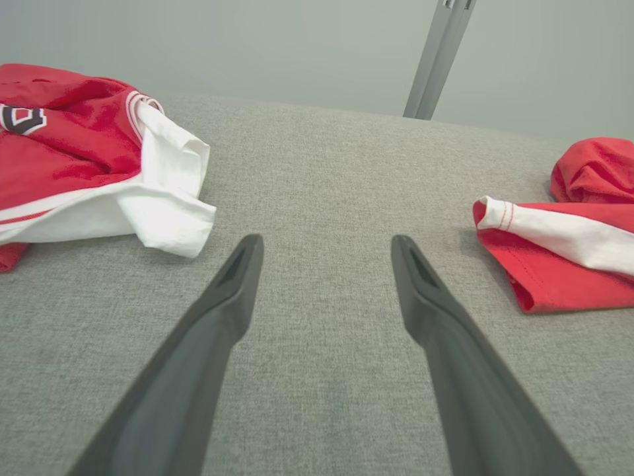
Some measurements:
Depth-wise, how much farther is the surface at (496, 165) than the surface at (436, 307)?
Answer: Close to 24.3 cm.
What distance separates the surface at (491, 359) from the camera?
Answer: Depth: 6.5 cm.
Determine whether the surface at (144, 121) is located at a distance greater than 30 cm from the camera. Write 1 for yes and 0 for no.
Answer: 0
